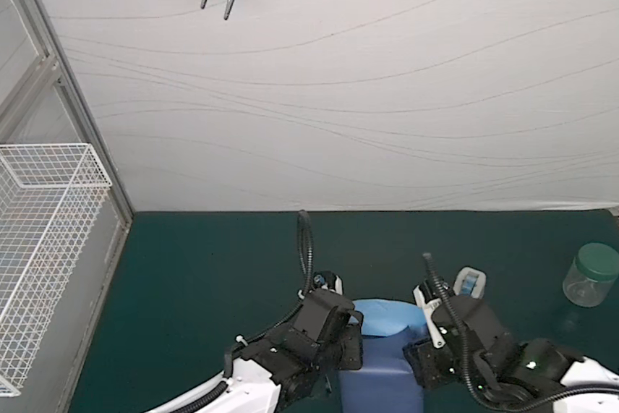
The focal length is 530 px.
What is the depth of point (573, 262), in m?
1.041
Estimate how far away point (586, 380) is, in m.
0.545
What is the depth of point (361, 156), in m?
1.142
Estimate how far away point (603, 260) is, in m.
1.020
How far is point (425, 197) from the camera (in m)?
1.229
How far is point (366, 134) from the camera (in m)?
1.117
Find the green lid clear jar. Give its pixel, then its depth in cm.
(590, 280), 102.7 cm
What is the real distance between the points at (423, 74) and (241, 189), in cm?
49.5
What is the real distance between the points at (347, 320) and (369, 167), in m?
0.549
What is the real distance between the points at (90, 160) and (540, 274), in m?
0.838
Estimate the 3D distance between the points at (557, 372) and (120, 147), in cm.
99.4
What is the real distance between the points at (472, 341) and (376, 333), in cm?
31.2
